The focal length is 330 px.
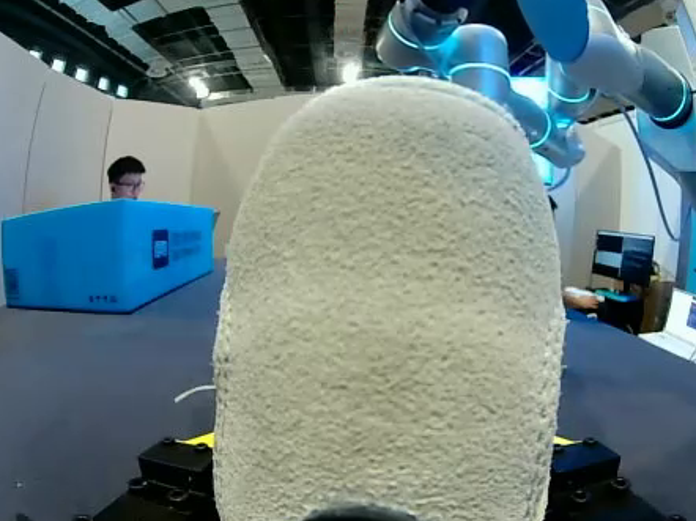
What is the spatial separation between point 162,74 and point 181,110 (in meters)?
3.477

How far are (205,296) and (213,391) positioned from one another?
29.5 cm

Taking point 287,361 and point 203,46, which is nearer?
point 287,361

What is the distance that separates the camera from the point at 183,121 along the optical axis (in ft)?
7.800

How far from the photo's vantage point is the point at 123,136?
2000 mm

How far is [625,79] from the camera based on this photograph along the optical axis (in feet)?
1.042

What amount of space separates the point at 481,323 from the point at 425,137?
3.6cm

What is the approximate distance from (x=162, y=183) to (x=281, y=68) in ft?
12.697

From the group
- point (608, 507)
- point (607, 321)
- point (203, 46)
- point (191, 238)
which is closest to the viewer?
point (608, 507)

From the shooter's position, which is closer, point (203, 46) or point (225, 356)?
point (225, 356)

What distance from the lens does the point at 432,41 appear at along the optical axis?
41.0 centimetres

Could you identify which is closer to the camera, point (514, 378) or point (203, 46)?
point (514, 378)

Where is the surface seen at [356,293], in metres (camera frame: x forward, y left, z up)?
(0.055, -0.001, -0.005)

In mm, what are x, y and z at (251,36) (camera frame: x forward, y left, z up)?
(4052, 1528, 3396)

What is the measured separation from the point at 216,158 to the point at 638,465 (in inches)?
111.46

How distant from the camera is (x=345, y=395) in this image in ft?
0.165

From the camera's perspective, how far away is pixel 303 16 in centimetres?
393.7

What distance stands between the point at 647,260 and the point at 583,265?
2.081 ft

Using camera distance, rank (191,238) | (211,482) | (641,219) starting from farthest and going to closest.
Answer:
(641,219)
(191,238)
(211,482)

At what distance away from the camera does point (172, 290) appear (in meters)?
0.486

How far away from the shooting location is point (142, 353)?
0.787ft

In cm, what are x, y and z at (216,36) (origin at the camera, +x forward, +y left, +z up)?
(405.1, 212.0, 352.9)

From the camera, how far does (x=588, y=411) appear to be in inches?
6.24
